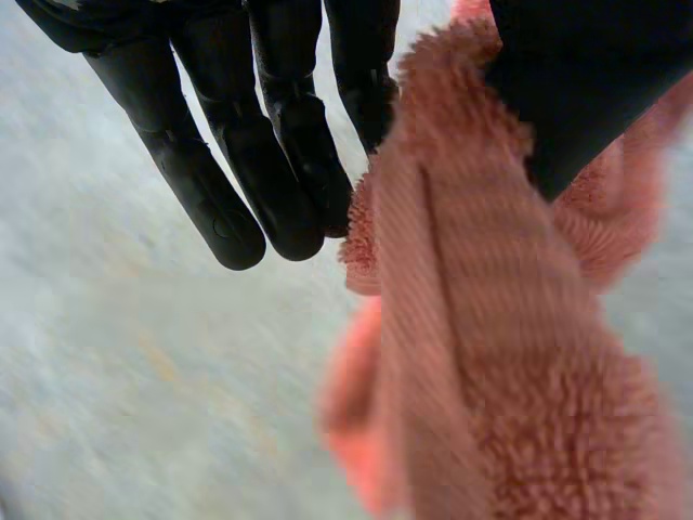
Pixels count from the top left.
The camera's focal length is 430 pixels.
(1) Compute the depth of point 334,479 in camera coordinates. Give it in cm.
Solution: 45.1cm
(2) What distance is point 649,286 from the camera at, in cm?
Solution: 49.2cm
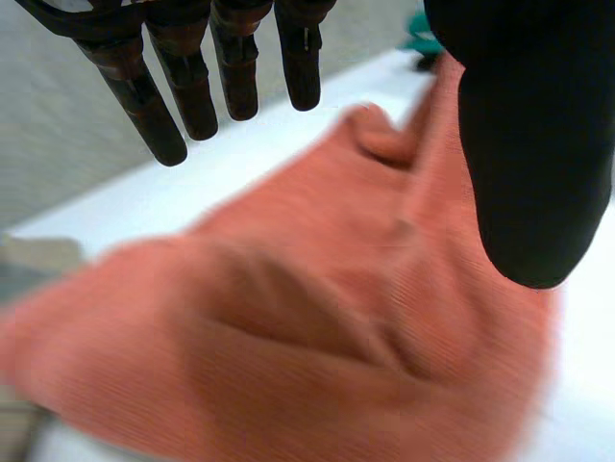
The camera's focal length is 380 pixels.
(3) Compute the depth of point 576,287 in camera coordinates. Give it in cm.
Solution: 27.2cm
(4) What distance is point 10,204 from the camera at, in cm?
Solution: 58.6cm
